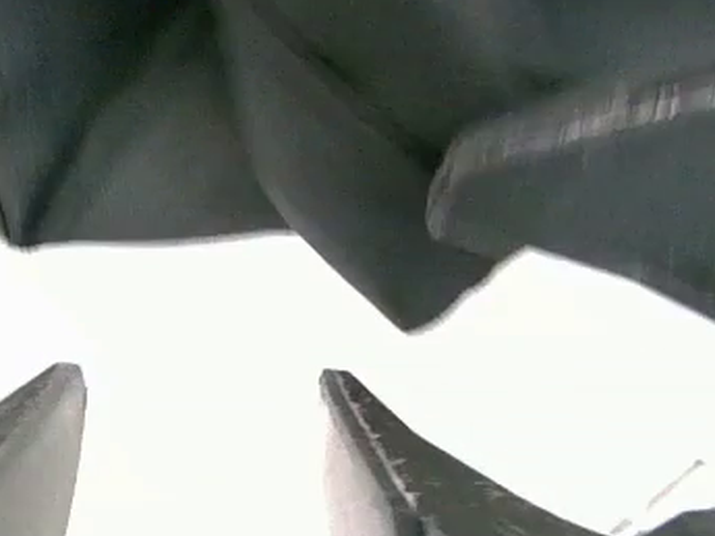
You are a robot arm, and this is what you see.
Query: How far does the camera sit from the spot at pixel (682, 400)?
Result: About 60.5 cm from the camera.
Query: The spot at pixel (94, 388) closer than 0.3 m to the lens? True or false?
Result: True
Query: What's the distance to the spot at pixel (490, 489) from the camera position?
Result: 9.2 cm, roughly.
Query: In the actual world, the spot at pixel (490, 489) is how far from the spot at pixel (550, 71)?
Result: Somewhere around 6.4 cm.
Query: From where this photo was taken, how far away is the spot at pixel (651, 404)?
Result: The camera is 53.8 cm from the spot at pixel (651, 404).
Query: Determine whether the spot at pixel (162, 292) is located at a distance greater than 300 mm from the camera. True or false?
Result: False
